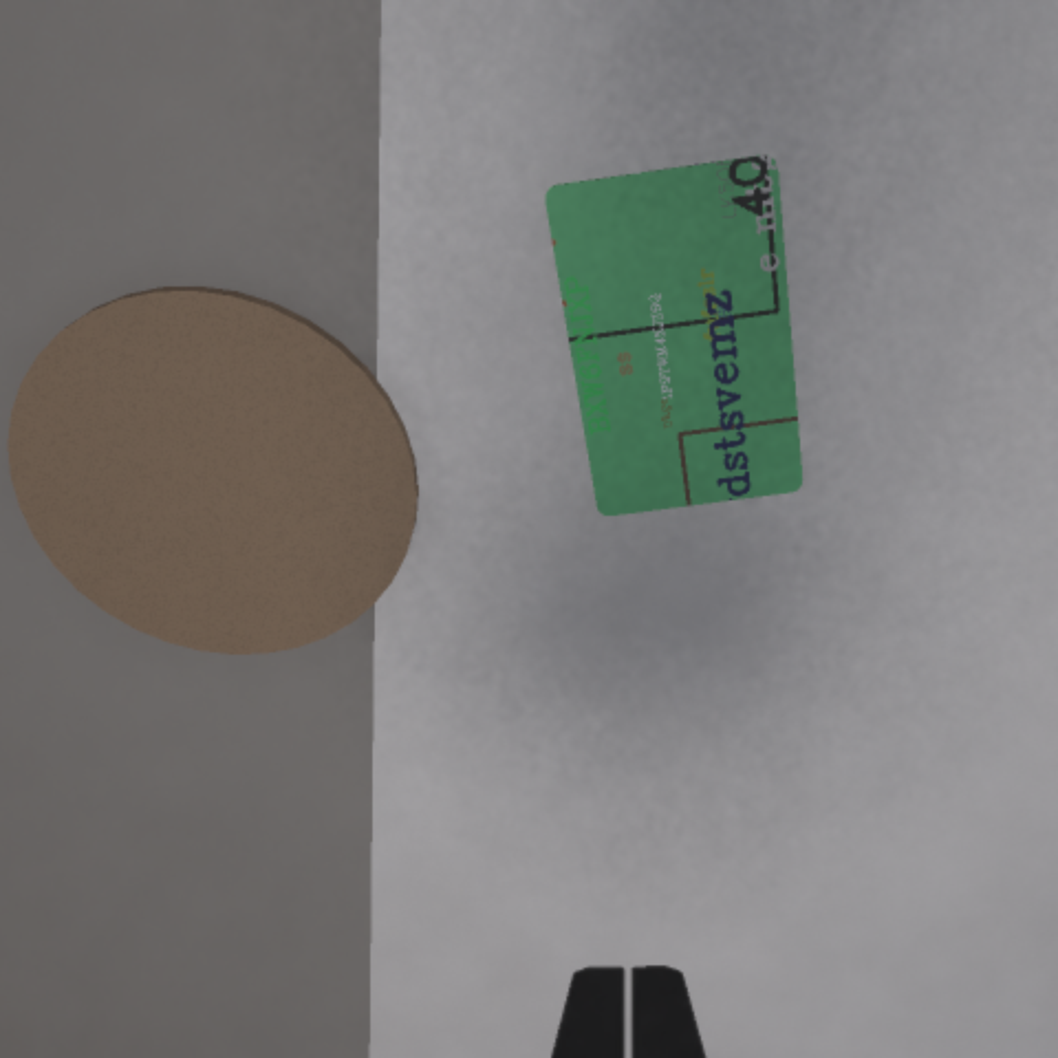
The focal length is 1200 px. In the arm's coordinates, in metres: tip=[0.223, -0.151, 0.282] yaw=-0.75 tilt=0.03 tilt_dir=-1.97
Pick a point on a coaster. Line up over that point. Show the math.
Coaster: pixel (212, 470)
Where the gripper would land: (617, 402)
Gap right in the picture: about -0.102 m
Gap up in the picture: about -0.016 m
Picture right, in the arm's axes = (cos(yaw), sin(yaw)) = (cos(-0.75), sin(-0.75)) = (0.732, -0.682)
Picture up, in the arm's axes = (-sin(yaw), cos(yaw)) = (0.682, 0.732)
Move = gap right * picture right + gap up * picture up = -0.102 * (0.732, -0.682) + (-0.016) * (0.682, 0.732) = (-0.086, 0.058) m
New position = tip + move = (0.223, -0.151) + (-0.086, 0.058) = (0.137, -0.093) m
Distance to move = sqrt((-0.086)^2 + 0.058^2) = 0.104 m
Lined up to begin with (within 0.02 m)? 0.104 >= 0.02, so no
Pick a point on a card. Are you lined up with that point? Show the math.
Card: pixel (679, 333)
Where the gripper would land: (617, 402)
Gap right in the picture: about 0.015 m
Gap up in the picture: about 0.018 m
Picture right, in the arm's axes = (cos(yaw), sin(yaw)) = (cos(-0.75), sin(-0.75)) = (0.732, -0.682)
Picture up, in the arm's axes = (-sin(yaw), cos(yaw)) = (0.682, 0.732)
Move = gap right * picture right + gap up * picture up = 0.015 * (0.732, -0.682) + 0.018 * (0.682, 0.732) = (0.023, 0.003) m
New position = tip + move = (0.223, -0.151) + (0.023, 0.003) = (0.246, -0.148) m
Distance to move = sqrt(0.023^2 + 0.003^2) = 0.023 m
Lined up (within 0.02 m)? 0.023 >= 0.02, so no
